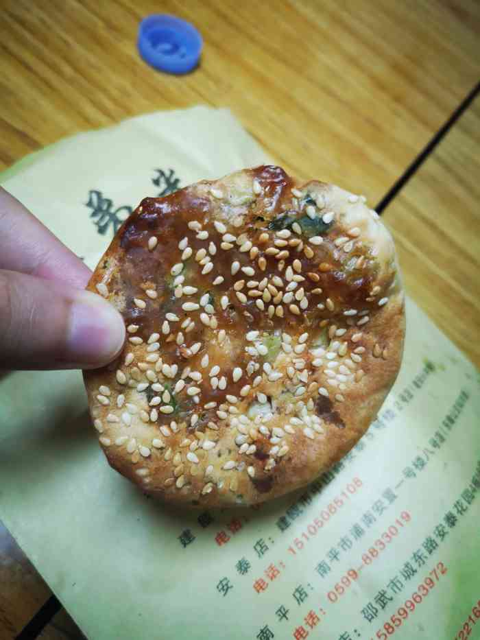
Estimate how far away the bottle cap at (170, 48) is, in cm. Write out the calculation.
Edge pixels: (136, 44), (202, 44)
Actual size ≈ 3.4 cm
Apparent size = 202 - 136 = 66 px
Focal length ≈ 500 px
Depth = focal length * actual size / apparent size = 500 * 3.4 / 66 = 25.8 cm
